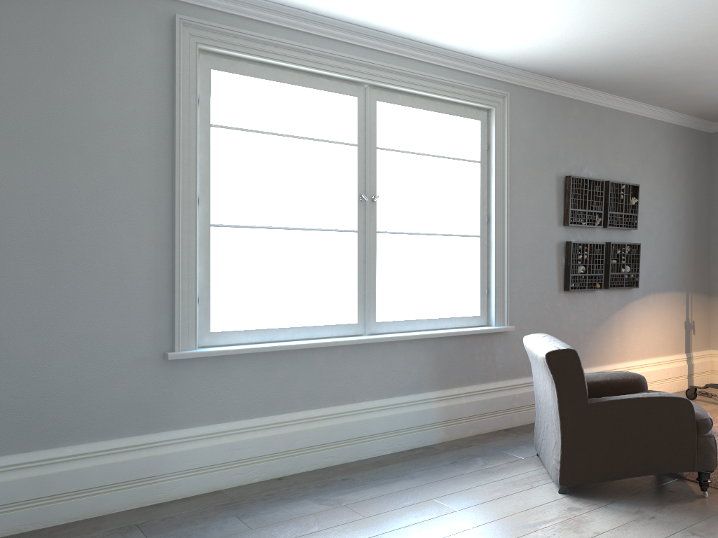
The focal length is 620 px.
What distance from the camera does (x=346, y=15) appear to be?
3.74 metres

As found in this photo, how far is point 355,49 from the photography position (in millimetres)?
3982

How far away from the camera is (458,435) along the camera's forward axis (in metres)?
4.43

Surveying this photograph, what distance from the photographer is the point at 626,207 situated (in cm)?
559

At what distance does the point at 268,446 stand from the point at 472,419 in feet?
5.41

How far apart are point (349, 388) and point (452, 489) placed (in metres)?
0.90

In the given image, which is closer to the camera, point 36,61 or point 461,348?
point 36,61

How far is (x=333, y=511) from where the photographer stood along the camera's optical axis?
311 centimetres

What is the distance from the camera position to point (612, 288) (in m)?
5.48

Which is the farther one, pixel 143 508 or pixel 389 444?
pixel 389 444

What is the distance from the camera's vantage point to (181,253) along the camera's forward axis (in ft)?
10.9

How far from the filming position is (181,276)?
331 cm

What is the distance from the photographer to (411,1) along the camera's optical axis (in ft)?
11.6

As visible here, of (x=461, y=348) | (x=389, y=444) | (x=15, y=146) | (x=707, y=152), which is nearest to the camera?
(x=15, y=146)

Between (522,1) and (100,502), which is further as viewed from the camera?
(522,1)

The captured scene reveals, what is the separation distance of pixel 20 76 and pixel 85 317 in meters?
1.17

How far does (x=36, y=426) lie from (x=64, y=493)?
352 mm

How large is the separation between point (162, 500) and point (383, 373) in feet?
5.12

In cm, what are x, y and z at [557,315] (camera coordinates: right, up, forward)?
(164, -42, 513)

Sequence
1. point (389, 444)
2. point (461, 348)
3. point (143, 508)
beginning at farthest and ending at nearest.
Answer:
point (461, 348) → point (389, 444) → point (143, 508)

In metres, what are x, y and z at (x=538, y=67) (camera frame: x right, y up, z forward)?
(1.36, 1.50, 4.71)

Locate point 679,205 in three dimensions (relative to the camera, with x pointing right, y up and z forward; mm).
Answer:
(3203, 595, 6222)

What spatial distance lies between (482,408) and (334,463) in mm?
1305
